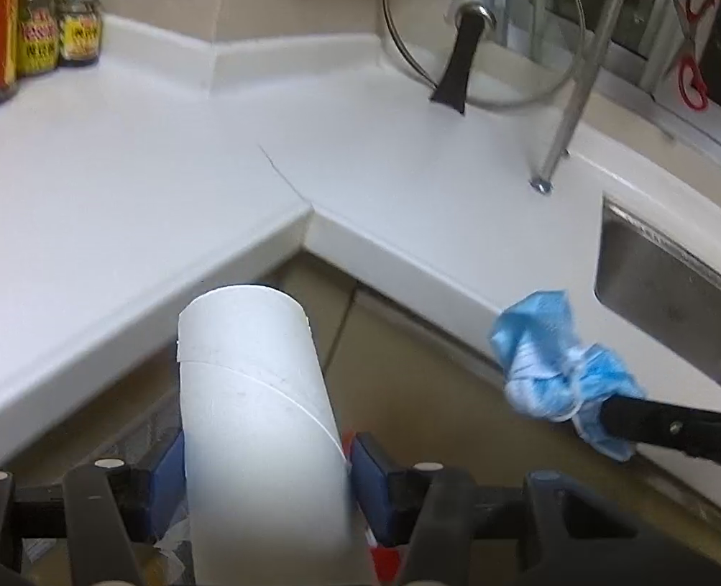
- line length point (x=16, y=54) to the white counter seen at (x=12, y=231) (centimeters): 32.2
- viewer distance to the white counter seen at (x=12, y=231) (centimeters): 28.9
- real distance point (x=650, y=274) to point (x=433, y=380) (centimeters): 50.3
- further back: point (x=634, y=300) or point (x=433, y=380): point (x=634, y=300)
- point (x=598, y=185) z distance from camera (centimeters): 75.4
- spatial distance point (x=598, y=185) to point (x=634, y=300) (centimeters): 18.4
